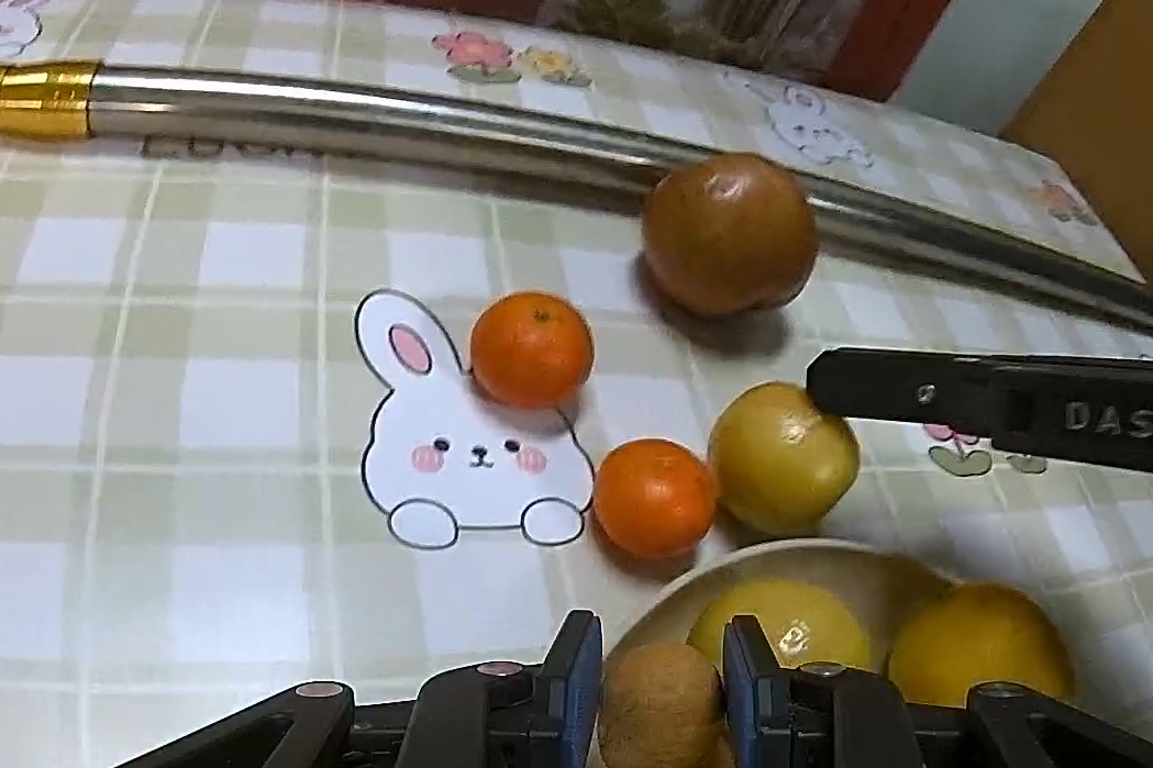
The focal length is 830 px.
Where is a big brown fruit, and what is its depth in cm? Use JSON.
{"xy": [729, 234], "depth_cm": 25.9}
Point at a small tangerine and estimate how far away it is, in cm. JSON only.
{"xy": [654, 498], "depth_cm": 21.4}
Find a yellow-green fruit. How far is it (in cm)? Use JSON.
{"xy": [784, 459], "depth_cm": 21.9}
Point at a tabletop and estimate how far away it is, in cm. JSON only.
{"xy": [69, 465], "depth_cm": 16.8}
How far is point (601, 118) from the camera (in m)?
0.35
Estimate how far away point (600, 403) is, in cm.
25.3
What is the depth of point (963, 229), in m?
0.38
